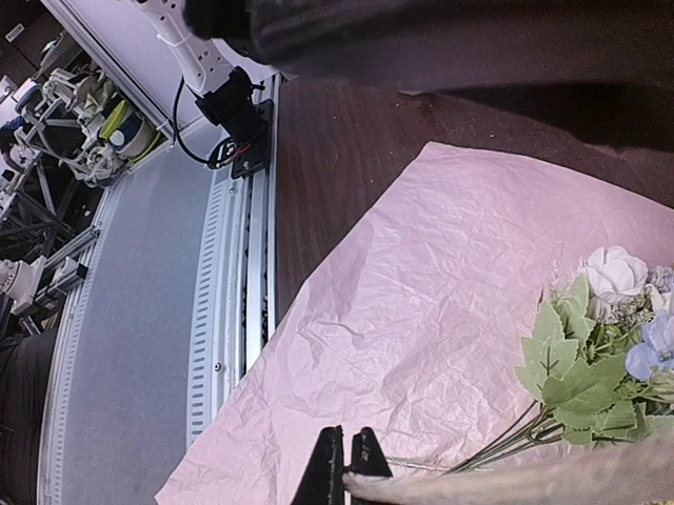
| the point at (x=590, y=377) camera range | 16 centimetres |
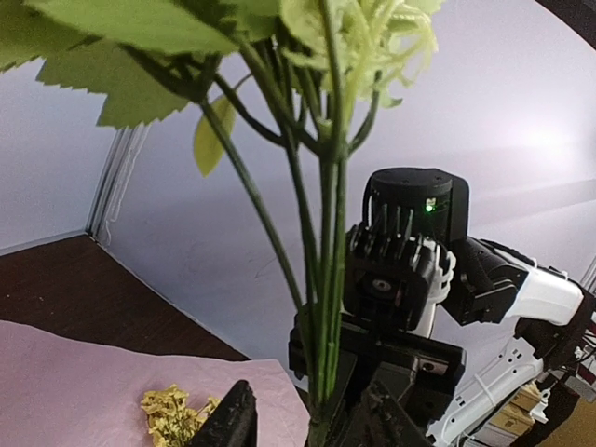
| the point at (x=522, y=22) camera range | 43 centimetres |
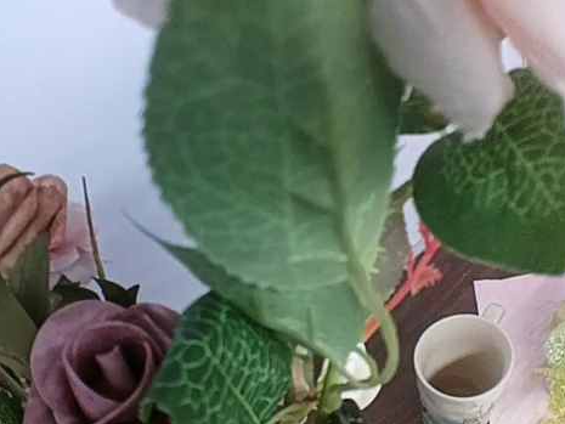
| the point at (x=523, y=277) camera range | 52 centimetres |
